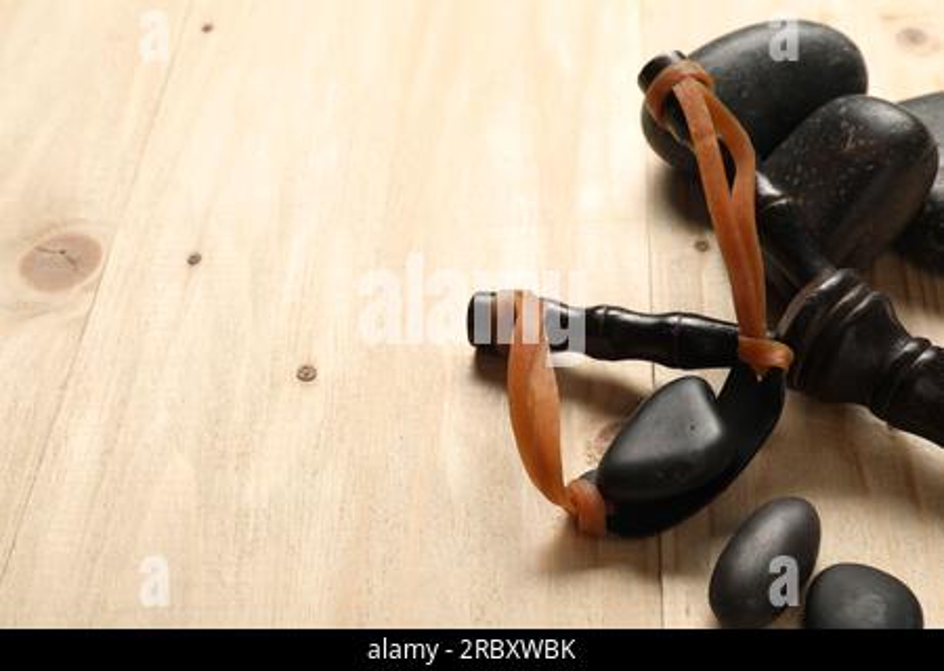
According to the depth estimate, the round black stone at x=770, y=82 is 66 centimeters from the camera.
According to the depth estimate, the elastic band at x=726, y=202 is 60 centimeters from the camera.
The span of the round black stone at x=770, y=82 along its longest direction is 7 centimeters.
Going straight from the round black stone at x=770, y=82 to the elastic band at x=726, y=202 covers 8 centimeters.
